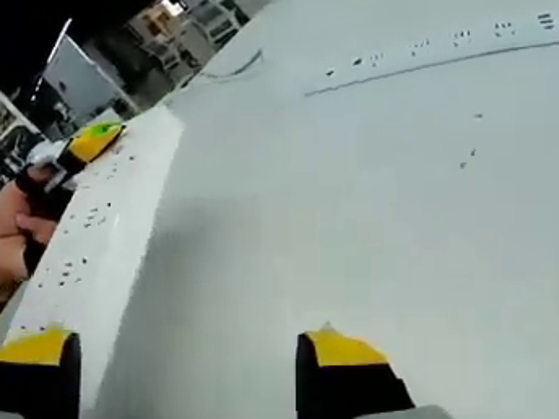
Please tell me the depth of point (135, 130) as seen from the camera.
Around 21.1 cm.

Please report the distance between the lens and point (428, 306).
13.3 cm, roughly.

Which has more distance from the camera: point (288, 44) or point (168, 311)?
Point (288, 44) is deeper.

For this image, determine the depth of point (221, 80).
Point (221, 80) sits about 59.3 cm away.

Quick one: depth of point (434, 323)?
I'd estimate 12.6 cm.

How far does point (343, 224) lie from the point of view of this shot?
About 19.6 cm from the camera.

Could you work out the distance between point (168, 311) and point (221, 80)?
approx 48.3 cm

